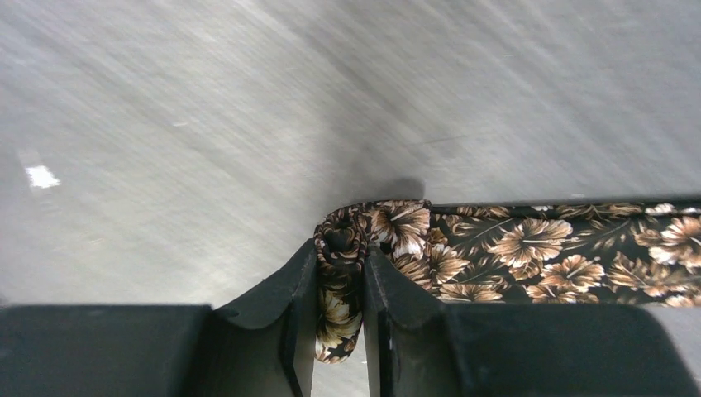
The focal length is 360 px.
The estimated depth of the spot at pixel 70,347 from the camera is 3.1 cm.
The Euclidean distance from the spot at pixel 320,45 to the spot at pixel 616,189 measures 13.1 cm.
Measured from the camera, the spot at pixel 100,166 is 16.1 cm away.
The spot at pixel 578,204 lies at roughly 14.9 cm from the camera.
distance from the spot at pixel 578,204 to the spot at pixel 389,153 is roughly 8.3 cm
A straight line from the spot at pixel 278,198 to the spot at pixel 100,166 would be 8.3 cm long.
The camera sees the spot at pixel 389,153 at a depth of 14.6 cm.
